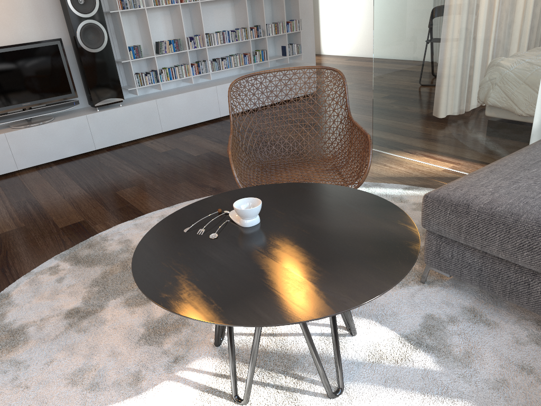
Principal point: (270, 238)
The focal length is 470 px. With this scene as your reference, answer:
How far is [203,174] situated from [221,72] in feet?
6.76

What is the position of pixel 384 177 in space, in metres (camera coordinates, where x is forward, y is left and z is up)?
(2.96, -0.72, 0.38)

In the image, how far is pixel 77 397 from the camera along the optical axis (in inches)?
60.5

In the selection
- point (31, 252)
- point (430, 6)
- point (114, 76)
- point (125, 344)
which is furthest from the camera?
point (114, 76)

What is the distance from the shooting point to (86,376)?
1619 mm

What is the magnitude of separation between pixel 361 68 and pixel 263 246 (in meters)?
5.87

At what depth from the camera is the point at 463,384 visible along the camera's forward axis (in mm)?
1429

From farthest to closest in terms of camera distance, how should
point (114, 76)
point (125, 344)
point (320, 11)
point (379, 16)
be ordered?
point (320, 11) → point (114, 76) → point (379, 16) → point (125, 344)

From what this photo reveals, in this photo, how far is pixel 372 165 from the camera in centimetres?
318

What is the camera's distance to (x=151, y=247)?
1.42 m

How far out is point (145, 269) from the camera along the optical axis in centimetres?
131

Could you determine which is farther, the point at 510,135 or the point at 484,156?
the point at 484,156

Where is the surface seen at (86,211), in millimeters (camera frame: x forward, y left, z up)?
(2954, 1161, 170)

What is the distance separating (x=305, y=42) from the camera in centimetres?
545

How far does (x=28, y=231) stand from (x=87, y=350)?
4.42 feet

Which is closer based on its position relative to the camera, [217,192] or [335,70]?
[335,70]

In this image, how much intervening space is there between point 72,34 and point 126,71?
2.05 feet

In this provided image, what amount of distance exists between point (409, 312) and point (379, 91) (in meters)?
1.96

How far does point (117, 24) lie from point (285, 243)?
3.60 metres

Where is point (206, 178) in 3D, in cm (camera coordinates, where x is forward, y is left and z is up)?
(326, 44, 41)

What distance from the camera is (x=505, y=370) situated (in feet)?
4.79

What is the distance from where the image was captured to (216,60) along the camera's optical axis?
15.3 feet

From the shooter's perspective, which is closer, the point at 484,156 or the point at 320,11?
the point at 484,156
